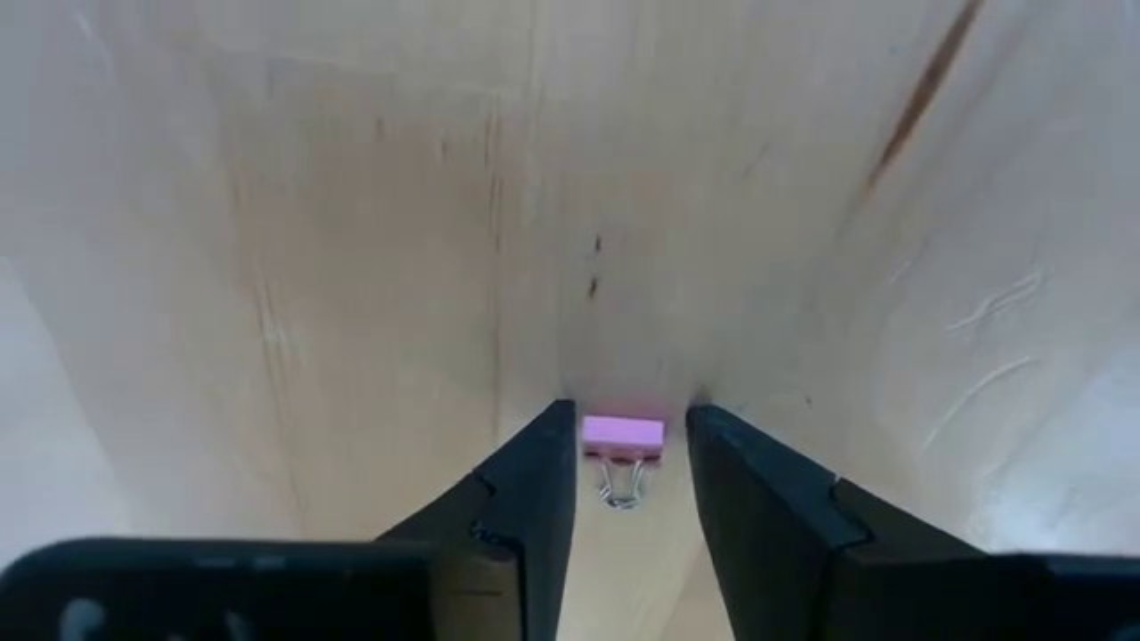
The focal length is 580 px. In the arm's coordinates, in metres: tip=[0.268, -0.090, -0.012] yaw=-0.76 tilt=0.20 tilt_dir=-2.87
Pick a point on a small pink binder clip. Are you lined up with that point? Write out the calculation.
Small pink binder clip: at (624, 433)
Spot straight below the gripper: (628, 426)
Error right in the picture ≈ -0.001 m
Error up in the picture ≈ 0.001 m
Picture right, in the arm's axes = (cos(yaw), sin(yaw)) = (cos(-0.76), sin(-0.76)) = (0.725, -0.689)
Picture up, in the arm's axes = (-sin(yaw), cos(yaw)) = (0.689, 0.725)
Move = error right × picture right + error up × picture up = -0.001 × (0.725, -0.689) + 0.001 × (0.689, 0.725) = (0.000, 0.001) m
Target = tip + move = (0.268, -0.090) + (0.000, 0.001) = (0.268, -0.089) m
Distance to move = √(0.000² + 0.001²) = 0.001 m
Lined up (within 0.02 m)? 0.001 < 0.02, so yes
